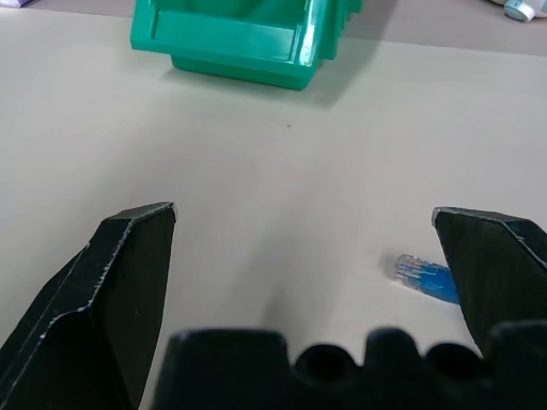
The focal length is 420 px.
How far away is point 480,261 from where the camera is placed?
8.2 centimetres

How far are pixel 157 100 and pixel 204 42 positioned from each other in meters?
0.05

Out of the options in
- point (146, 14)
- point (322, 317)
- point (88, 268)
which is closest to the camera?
point (88, 268)

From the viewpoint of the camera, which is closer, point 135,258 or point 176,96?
point 135,258

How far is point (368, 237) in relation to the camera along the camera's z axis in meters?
0.18

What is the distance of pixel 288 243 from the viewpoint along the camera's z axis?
0.17m

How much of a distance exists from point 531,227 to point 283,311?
0.321 ft

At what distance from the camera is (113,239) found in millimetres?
69

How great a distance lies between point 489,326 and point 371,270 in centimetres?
8.8

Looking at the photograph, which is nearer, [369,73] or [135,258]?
[135,258]

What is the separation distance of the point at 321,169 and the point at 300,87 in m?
0.07

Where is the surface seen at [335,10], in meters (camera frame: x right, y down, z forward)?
(0.035, -0.109, 0.236)

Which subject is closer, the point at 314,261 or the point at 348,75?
the point at 314,261

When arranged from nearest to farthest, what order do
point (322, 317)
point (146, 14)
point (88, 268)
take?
point (88, 268)
point (322, 317)
point (146, 14)

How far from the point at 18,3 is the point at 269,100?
279 millimetres

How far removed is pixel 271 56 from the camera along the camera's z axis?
8.94 inches

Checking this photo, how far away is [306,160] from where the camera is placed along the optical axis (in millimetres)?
216

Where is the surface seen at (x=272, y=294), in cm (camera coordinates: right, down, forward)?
(0.0, 3.3, 15.9)

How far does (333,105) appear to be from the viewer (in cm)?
24.9

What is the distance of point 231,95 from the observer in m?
0.26

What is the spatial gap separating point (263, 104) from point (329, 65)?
0.192 ft

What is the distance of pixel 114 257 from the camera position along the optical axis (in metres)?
0.07

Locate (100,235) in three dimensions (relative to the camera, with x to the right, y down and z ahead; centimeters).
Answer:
(-2.9, 0.5, 7.0)
